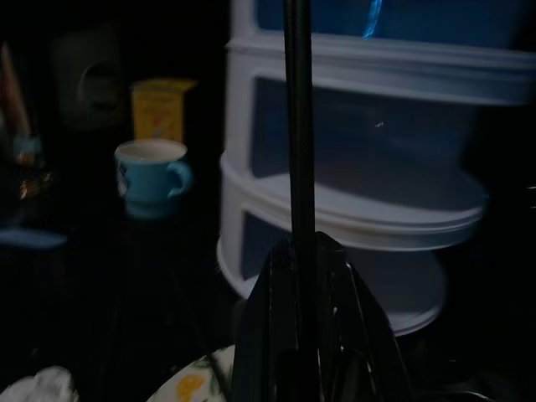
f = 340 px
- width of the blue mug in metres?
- 0.089 meters
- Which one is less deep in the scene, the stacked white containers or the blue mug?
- the stacked white containers
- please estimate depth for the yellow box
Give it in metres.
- 0.470 meters
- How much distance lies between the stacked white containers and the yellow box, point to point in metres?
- 0.333 meters
